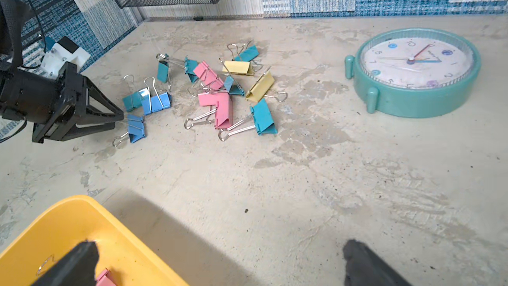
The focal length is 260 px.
### Does the TCP fall short of the round teal clock after 7 inches along its heading? Answer yes or no.
yes

### Is the yellow clip at pixel (x=264, y=84) at a distance of less than 25 inches from the tips of the gripper fingers? Answer yes or no.
yes

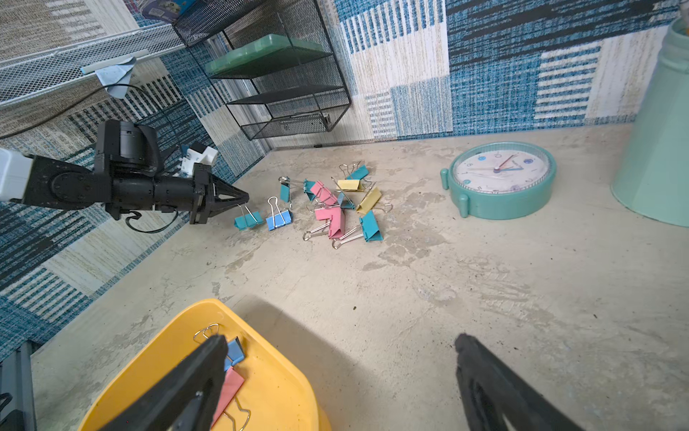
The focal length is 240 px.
### Does the TCP fall short of the round teal clock after 20 inches along its heading? Answer yes or no.
no

### Is the yellow clip at pixel (x=374, y=193) at a distance of less than 9.9 inches from the tips of the gripper fingers? Answer yes or no.
no

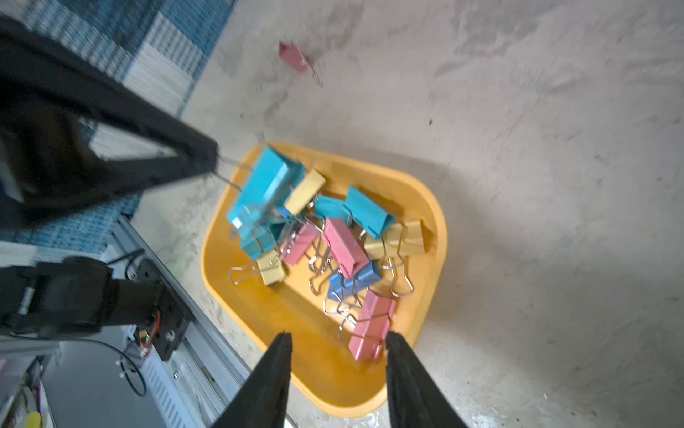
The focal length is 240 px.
### Does the TCP fall short of the teal clip at pixel (x=374, y=219) after 2 inches along its heading? Answer yes or no.
yes

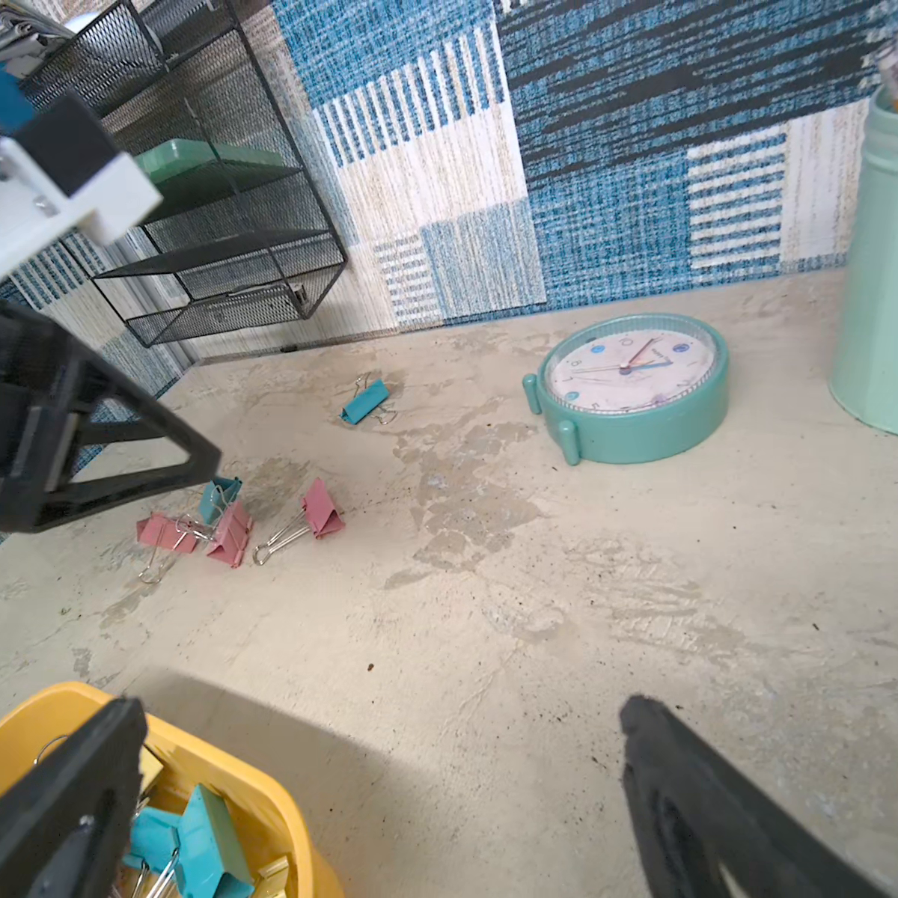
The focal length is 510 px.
### Does the TCP fall short of the teal clip at pixel (x=207, y=834) after 1.1 inches along its heading? Answer yes or no.
yes

